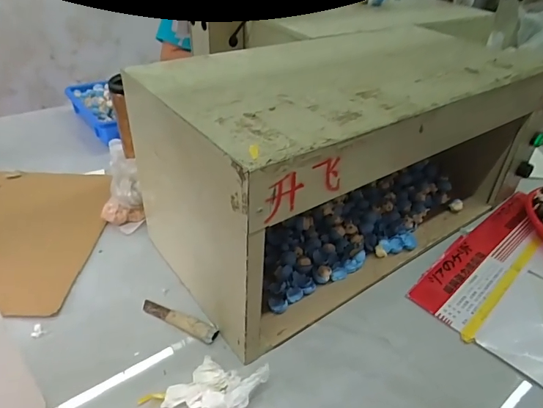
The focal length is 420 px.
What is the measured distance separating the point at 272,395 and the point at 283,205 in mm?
244

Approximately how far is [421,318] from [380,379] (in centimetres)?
10.8

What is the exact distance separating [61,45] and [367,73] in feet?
5.841

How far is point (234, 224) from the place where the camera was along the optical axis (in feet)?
1.319

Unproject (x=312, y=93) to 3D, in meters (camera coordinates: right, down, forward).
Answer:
(0.049, -0.131, 0.492)

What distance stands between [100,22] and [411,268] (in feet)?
6.041

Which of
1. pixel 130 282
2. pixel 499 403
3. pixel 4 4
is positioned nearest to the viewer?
pixel 499 403

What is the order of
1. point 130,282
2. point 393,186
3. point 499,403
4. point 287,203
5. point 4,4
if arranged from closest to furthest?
1. point 287,203
2. point 499,403
3. point 130,282
4. point 393,186
5. point 4,4

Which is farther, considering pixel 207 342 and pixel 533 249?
pixel 533 249

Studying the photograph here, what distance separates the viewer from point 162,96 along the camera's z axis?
461 mm

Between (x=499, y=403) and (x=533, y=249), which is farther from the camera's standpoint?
(x=533, y=249)

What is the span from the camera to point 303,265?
61.6 cm

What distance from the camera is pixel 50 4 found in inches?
70.45

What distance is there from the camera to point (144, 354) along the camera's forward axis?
0.524 m

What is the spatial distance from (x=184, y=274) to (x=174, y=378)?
150 millimetres

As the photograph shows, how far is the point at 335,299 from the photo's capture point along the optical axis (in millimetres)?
585

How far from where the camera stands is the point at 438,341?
0.536 metres

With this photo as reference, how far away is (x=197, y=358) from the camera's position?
51.8cm

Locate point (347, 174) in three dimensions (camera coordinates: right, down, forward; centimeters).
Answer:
(8.1, -3.2, 43.8)

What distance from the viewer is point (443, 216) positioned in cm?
74.5

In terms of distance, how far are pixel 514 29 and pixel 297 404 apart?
4.174 feet

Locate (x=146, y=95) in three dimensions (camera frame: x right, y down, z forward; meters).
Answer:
(-0.144, -0.125, 0.488)

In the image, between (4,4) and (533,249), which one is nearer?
(533,249)
